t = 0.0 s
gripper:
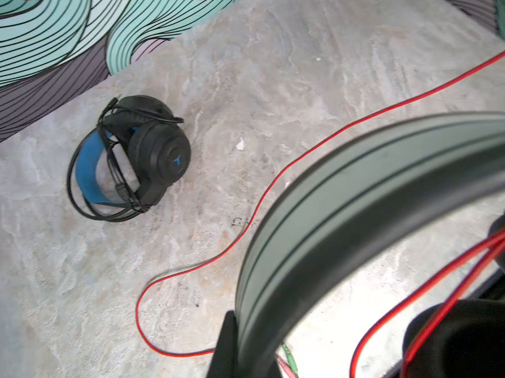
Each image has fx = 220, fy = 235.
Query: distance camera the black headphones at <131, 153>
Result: 32.2cm
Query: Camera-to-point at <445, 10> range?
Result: 51.7cm
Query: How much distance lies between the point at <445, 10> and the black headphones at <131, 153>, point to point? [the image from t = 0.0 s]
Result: 70.6cm
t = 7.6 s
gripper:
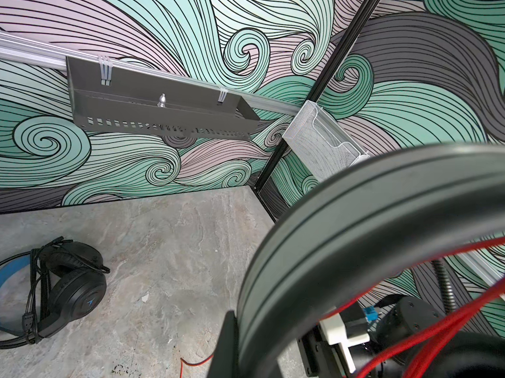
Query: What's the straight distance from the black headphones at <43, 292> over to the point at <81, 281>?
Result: 11.0cm
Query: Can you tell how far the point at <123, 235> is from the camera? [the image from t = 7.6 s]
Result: 61.4cm
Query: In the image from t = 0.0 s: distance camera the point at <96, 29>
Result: 43.3cm
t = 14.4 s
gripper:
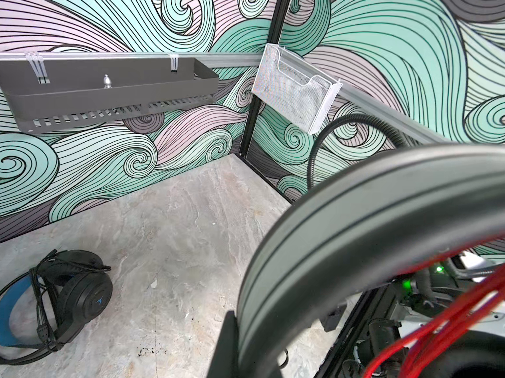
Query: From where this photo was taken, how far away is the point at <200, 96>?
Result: 54.1cm
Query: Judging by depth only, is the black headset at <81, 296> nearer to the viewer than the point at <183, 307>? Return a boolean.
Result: true
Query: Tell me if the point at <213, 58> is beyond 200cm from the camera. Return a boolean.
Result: false
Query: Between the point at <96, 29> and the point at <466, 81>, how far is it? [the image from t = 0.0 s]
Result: 73.6cm
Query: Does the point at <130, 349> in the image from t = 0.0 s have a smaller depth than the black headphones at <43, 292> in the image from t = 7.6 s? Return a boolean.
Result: true
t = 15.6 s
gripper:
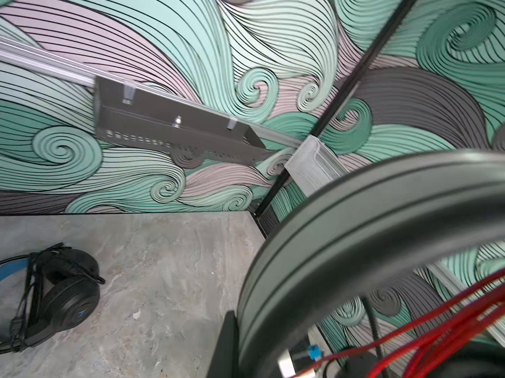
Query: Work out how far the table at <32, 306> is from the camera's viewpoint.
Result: 41.1cm
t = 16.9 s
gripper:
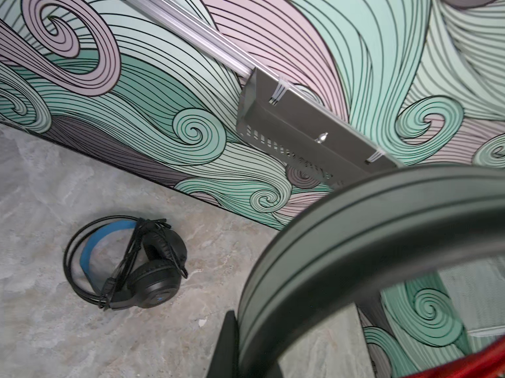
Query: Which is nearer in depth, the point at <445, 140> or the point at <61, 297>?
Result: the point at <61, 297>
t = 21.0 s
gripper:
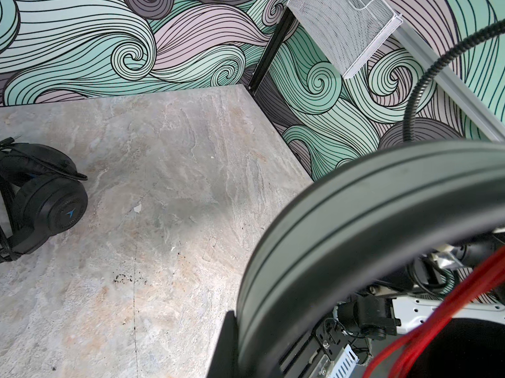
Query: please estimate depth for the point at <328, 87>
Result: 74.8cm
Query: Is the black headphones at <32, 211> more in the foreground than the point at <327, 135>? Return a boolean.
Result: true
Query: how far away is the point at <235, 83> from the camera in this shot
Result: 86.9cm
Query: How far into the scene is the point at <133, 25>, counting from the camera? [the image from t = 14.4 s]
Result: 49.1cm
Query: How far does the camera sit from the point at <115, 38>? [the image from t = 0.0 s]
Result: 46.3cm
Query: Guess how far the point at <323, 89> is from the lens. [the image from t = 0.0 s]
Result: 46.0cm
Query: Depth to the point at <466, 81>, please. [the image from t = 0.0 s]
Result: 45.8cm
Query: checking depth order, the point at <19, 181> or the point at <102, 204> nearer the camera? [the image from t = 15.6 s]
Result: the point at <19, 181>
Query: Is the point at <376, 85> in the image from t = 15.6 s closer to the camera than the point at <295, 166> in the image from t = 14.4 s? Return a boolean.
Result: true
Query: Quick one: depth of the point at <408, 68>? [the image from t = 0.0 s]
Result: 47.1cm
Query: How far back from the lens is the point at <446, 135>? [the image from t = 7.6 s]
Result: 59.5cm
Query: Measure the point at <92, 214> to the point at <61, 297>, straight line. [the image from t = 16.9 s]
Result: 16.6cm
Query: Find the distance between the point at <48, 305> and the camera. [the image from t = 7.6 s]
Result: 40.1cm
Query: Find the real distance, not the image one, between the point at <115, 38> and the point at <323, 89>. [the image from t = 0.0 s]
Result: 44.9cm
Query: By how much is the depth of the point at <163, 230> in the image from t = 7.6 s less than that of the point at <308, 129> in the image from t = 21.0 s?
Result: 15.6cm
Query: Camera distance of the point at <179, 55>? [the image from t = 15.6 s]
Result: 50.6cm
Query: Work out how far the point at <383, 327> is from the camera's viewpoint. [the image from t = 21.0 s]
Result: 44.7cm
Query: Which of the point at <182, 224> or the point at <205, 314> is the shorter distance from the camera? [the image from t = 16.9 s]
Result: the point at <205, 314>
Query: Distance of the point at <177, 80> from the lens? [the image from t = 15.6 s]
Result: 53.9cm
